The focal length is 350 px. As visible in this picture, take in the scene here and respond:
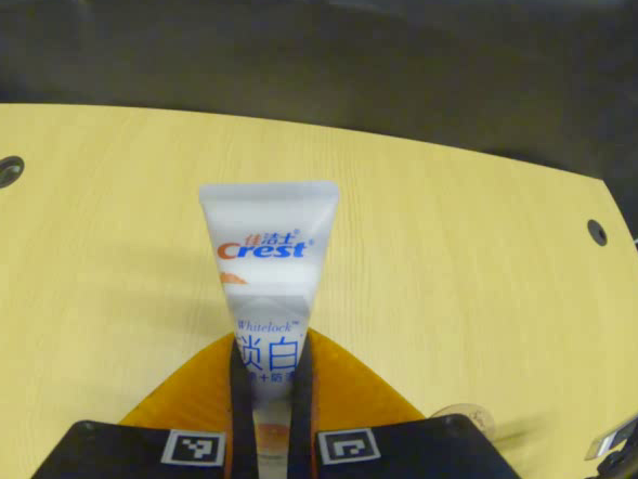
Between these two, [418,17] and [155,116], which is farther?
[155,116]

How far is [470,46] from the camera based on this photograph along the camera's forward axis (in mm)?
355

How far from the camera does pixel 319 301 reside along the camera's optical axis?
1.077 feet

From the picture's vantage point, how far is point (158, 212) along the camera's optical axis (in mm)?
336

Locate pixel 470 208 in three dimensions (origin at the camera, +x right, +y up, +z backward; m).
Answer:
(0.213, 0.041, -0.445)

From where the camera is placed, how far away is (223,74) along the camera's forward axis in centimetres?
40.1

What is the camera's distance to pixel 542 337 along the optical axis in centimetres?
35.3

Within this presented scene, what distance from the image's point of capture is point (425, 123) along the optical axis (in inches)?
18.98

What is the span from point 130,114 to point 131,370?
38.7 centimetres

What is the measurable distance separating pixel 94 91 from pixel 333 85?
37.4 cm

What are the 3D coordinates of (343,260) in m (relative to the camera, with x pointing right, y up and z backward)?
(0.026, -0.026, -0.359)

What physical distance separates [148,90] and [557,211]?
705 millimetres

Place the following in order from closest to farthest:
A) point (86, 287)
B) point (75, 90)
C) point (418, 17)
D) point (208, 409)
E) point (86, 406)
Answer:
point (208, 409) < point (86, 406) < point (86, 287) < point (418, 17) < point (75, 90)

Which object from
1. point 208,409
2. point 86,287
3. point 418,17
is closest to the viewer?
point 208,409

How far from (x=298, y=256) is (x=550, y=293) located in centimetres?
44.3

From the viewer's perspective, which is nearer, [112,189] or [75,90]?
[112,189]

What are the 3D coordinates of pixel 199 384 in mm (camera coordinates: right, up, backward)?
(-38, -58, -103)

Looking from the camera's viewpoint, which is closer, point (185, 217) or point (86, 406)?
point (86, 406)

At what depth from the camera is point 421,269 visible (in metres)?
0.37

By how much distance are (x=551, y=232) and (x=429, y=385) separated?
13.66 inches

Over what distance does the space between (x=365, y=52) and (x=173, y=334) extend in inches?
16.73

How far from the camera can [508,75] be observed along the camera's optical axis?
0.39 metres

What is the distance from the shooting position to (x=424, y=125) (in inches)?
19.14
